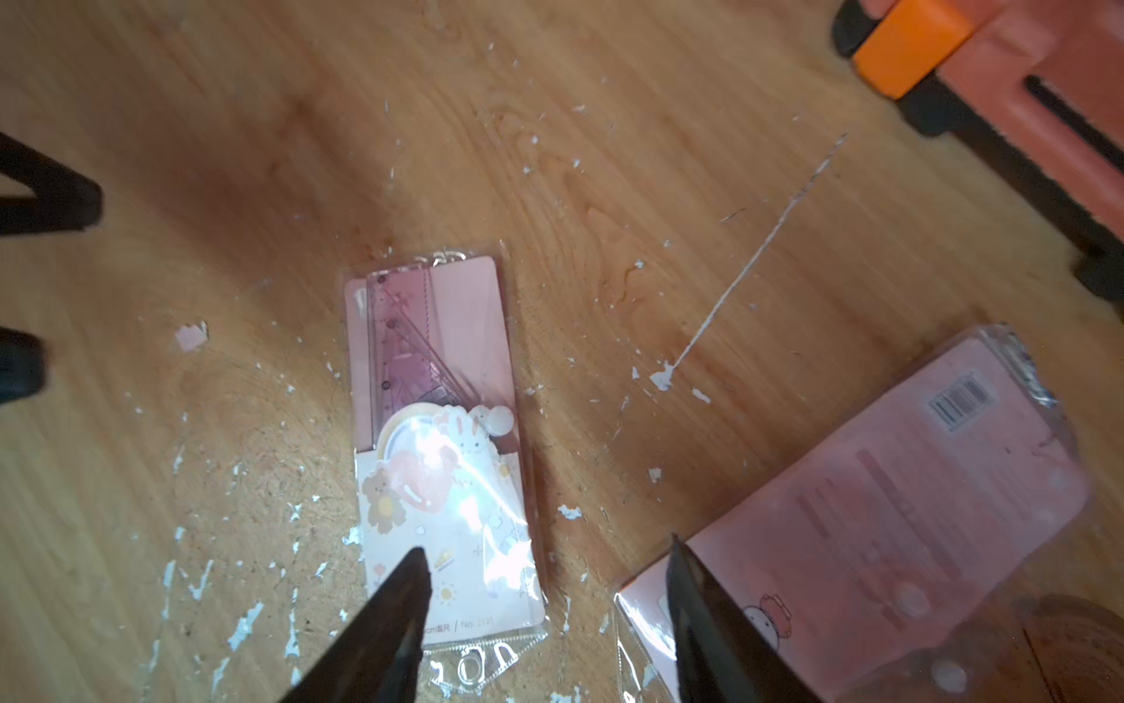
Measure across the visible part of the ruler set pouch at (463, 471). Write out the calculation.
Real size ~ 8.0 cm
Edges: (357, 483), (524, 465)
Apparent size = sqrt((524 - 357)**2 + (483 - 465)**2) = 168 px
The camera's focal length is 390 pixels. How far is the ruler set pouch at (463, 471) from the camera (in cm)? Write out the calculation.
Distance from the camera = focal length * real size / apparent size = 390 * 8.0 / 168 = 18.6 cm
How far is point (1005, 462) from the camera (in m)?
0.190
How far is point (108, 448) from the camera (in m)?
0.191
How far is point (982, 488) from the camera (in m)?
0.188
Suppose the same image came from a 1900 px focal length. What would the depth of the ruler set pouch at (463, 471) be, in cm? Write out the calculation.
Distance from the camera = focal length * real size / apparent size = 1900 * 8.0 / 168 = 90.5 cm
